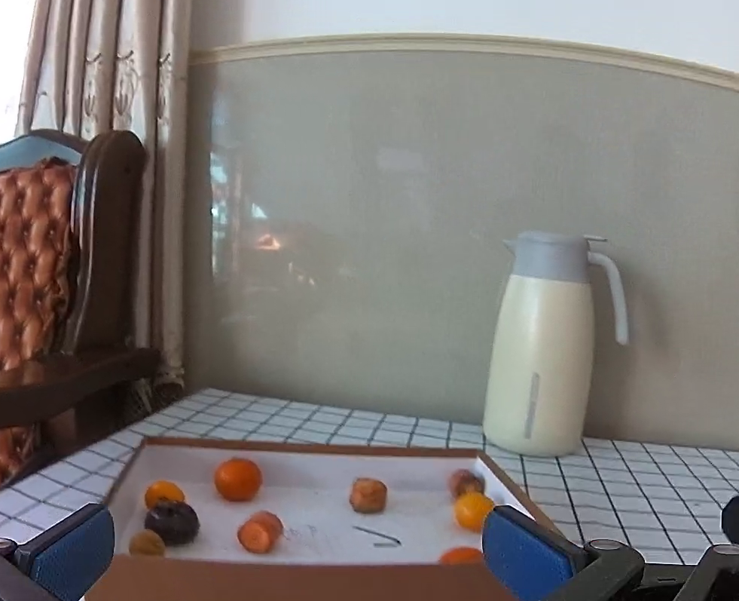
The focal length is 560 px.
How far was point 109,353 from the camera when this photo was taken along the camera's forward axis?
74.3cm

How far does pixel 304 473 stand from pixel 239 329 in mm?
419

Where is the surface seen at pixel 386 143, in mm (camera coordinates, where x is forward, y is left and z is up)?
(832, -29, 236)

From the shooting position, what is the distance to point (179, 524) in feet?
1.28

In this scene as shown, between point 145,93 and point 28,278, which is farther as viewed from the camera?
point 145,93

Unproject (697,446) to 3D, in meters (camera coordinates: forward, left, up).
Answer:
(0.757, -0.521, -0.205)

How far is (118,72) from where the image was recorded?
32.95 inches

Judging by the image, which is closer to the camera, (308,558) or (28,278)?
(308,558)

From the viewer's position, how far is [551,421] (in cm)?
66.0

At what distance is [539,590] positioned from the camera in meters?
0.10

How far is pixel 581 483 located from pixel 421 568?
1.115 feet

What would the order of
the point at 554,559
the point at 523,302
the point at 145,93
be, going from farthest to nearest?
the point at 145,93
the point at 523,302
the point at 554,559

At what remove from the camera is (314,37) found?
841 mm

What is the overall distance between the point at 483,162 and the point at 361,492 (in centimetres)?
52.2

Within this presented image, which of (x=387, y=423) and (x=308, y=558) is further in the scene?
(x=387, y=423)

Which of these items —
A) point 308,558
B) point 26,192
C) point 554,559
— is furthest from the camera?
point 26,192

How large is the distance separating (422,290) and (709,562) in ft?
2.48

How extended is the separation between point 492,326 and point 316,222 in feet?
1.00

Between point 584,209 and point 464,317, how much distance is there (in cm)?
24.2

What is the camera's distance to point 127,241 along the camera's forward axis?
2.701ft

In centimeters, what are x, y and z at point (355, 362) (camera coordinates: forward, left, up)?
(85.9, 2.2, -9.4)

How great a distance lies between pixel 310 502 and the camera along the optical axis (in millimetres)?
495

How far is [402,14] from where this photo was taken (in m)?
0.83
